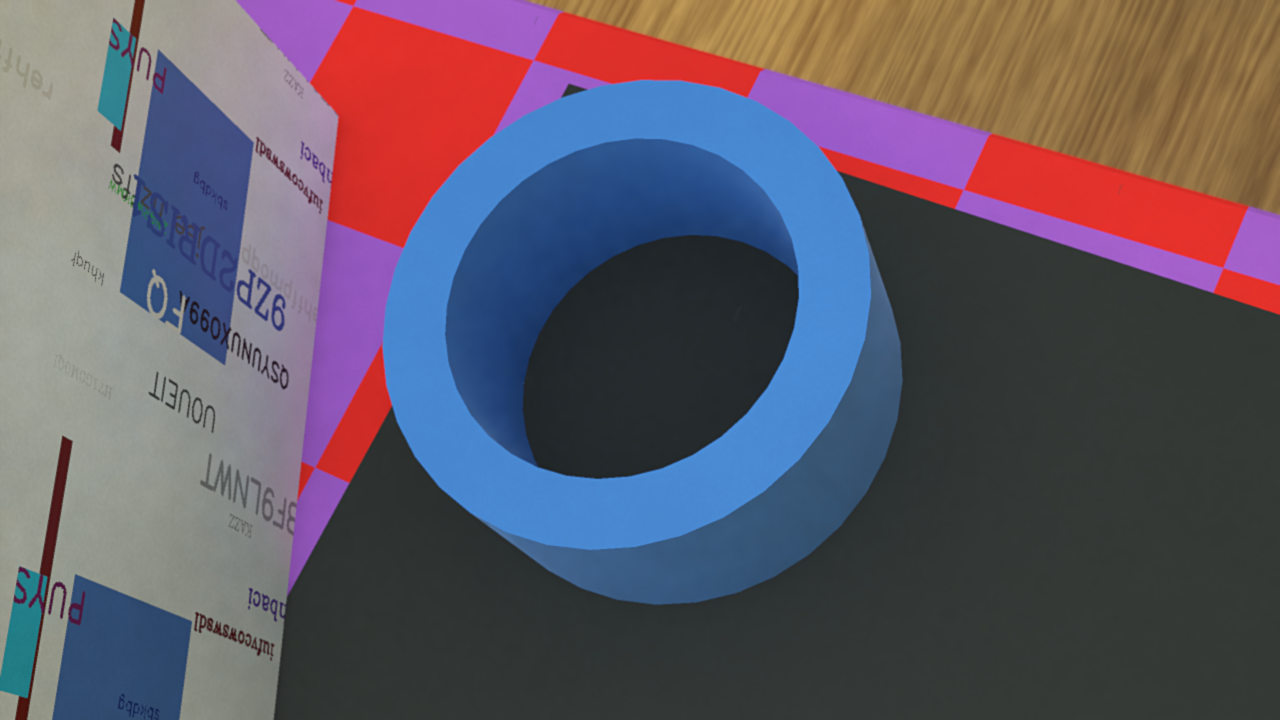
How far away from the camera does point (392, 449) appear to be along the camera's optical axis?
384mm

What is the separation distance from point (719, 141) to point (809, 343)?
0.051 meters

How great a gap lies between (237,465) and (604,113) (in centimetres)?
11.5

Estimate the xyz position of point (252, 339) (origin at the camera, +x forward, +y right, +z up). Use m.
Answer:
(0.371, -0.090, 0.005)

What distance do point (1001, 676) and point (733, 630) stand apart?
0.188ft

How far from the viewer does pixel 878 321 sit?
0.321 meters

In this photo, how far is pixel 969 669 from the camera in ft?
1.075

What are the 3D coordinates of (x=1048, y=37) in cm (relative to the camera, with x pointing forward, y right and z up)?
(128.0, 32.9, 26.0)

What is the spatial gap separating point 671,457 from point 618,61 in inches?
4.29

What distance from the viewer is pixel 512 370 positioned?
0.374 meters

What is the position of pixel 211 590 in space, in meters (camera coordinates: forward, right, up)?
(0.345, -0.093, -0.050)

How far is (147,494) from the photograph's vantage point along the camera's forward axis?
32.4 centimetres

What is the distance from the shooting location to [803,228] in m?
0.321

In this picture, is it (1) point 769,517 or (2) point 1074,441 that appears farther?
(2) point 1074,441

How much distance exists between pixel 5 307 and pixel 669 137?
0.136 meters

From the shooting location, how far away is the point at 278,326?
383 millimetres

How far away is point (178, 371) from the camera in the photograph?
0.339 metres

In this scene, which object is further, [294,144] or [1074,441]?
[294,144]

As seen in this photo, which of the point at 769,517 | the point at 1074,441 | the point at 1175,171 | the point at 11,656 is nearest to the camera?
the point at 11,656

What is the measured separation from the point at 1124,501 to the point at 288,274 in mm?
203

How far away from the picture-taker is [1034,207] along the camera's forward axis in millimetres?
361

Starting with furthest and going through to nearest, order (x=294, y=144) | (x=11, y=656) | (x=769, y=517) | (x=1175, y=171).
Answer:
(x=1175, y=171)
(x=294, y=144)
(x=769, y=517)
(x=11, y=656)

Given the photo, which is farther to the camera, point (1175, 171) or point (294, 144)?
point (1175, 171)
